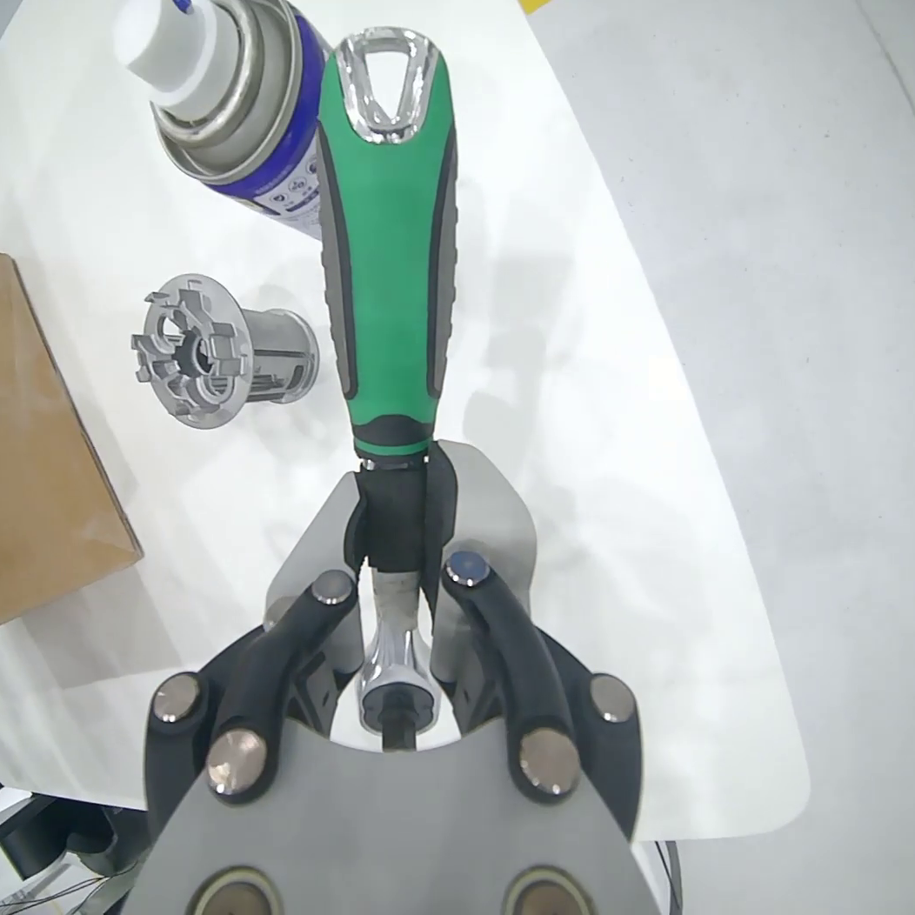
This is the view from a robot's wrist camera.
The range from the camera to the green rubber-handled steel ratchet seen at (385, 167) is 0.07 metres.
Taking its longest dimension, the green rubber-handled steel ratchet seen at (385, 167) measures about 0.09 metres.
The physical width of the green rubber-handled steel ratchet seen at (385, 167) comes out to 0.03 metres.
